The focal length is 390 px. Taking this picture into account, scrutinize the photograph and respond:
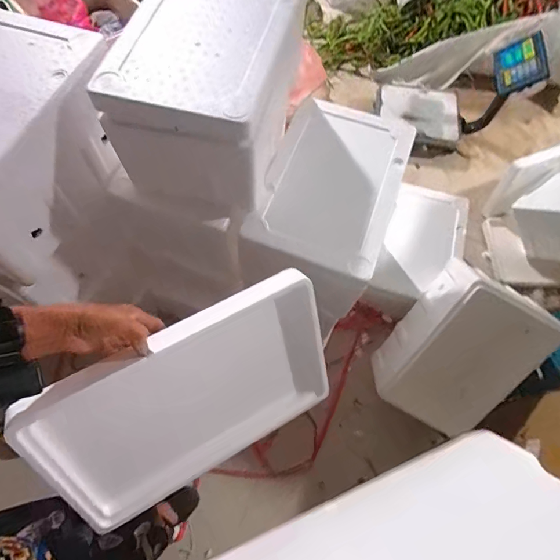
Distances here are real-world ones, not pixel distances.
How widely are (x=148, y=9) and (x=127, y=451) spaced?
2.301ft

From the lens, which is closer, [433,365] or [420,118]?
[433,365]

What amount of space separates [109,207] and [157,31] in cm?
34.0

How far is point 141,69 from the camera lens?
1.941ft

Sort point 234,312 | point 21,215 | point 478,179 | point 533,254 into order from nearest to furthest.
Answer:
1. point 234,312
2. point 21,215
3. point 533,254
4. point 478,179

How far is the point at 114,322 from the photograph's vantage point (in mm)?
443

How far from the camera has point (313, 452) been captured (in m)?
1.110

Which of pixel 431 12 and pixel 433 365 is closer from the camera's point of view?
pixel 433 365

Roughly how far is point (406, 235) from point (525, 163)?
51.5 cm

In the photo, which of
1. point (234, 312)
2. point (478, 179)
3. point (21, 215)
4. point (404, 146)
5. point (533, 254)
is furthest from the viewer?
point (478, 179)

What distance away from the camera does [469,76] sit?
1.751m

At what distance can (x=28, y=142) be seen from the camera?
50.1 cm

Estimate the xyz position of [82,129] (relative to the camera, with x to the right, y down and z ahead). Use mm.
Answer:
(-364, -275, 678)

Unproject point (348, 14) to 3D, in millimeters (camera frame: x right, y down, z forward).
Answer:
(362, -1421, 2076)

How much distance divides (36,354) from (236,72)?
18.88 inches

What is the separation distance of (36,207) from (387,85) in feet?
5.290

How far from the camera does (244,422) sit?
665 millimetres

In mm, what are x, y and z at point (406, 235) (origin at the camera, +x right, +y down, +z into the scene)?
(373, -134, 1195)

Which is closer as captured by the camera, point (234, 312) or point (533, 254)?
point (234, 312)

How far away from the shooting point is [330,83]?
1.837 meters

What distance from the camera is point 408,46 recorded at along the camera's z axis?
1.777m

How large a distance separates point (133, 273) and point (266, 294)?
0.508m

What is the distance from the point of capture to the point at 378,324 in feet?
4.190
